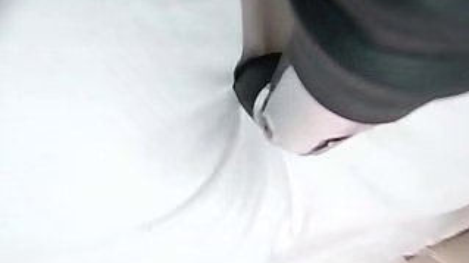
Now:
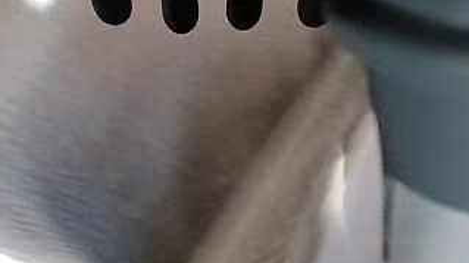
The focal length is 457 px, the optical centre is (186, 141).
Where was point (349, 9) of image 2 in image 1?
on the gripper
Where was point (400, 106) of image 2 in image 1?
on the gripper
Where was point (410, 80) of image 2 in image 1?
on the gripper
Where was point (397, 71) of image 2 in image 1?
on the gripper
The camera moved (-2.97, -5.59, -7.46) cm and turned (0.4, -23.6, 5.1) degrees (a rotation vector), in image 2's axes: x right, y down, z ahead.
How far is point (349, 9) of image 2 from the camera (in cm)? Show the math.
Match in image 1: it moves with the camera, so can't triangulate
Estimated depth ≈ 7.8 cm
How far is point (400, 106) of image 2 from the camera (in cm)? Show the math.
Match in image 1: it moves with the camera, so can't triangulate
Estimated depth ≈ 8.2 cm
